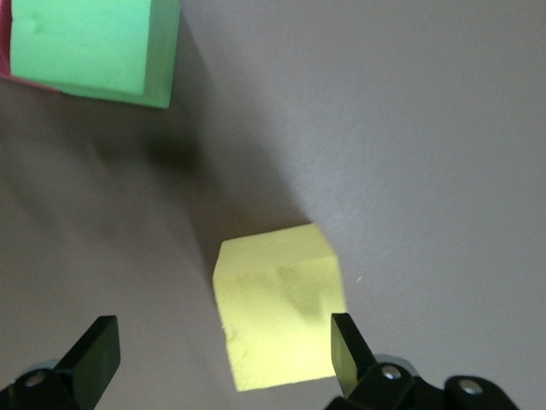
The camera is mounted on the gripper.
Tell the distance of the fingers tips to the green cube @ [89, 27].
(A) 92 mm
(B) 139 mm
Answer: (B) 139 mm
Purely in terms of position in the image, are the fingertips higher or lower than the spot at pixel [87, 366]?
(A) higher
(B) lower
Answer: (A) higher
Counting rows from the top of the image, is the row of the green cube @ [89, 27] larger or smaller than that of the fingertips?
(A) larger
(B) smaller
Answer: (B) smaller
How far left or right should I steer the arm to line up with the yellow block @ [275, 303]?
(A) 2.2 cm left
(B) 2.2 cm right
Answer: (B) 2.2 cm right
